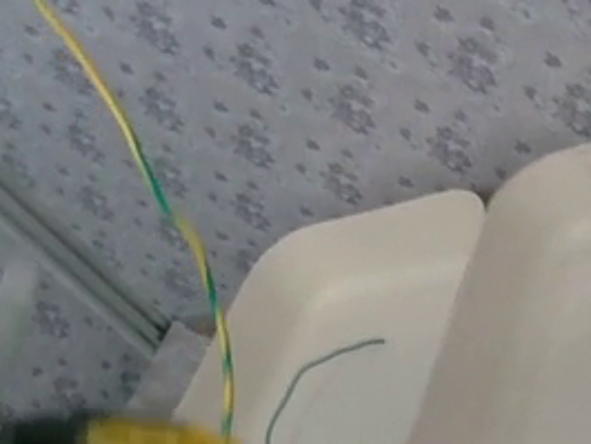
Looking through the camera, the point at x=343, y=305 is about 82 centimeters away.
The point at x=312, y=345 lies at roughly 81 centimeters from the camera.
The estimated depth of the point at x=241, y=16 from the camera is 70 centimeters.
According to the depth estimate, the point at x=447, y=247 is 74 centimeters from the camera.
